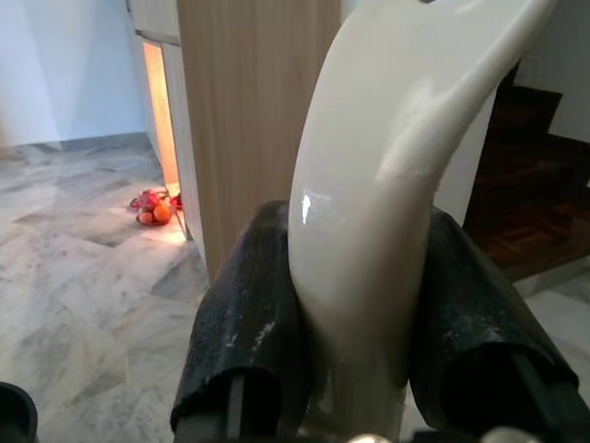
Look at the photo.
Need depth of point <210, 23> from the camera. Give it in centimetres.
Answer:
About 96.5 cm.
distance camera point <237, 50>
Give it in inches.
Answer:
About 39.8 in.
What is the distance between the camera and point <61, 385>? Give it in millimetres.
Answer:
About 1015 mm.
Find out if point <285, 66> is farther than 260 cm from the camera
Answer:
No.
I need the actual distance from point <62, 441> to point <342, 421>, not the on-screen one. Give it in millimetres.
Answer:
About 1086 mm.
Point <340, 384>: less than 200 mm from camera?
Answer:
Yes.
